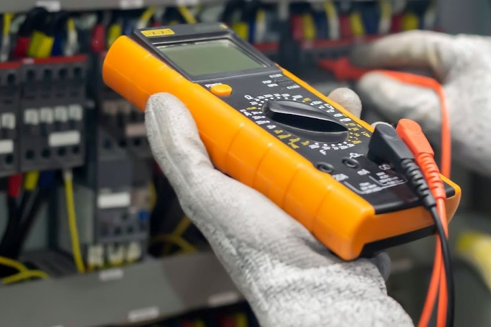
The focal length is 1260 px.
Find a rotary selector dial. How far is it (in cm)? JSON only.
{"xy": [304, 122], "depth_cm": 60.6}
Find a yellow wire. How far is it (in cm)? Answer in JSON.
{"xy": [73, 221], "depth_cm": 78.3}
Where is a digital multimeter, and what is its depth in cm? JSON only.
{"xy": [274, 135], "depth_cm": 59.6}
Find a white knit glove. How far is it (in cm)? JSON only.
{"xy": [489, 117], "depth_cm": 78.5}
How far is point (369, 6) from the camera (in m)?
0.895
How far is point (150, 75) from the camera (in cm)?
63.3
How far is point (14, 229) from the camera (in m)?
0.791
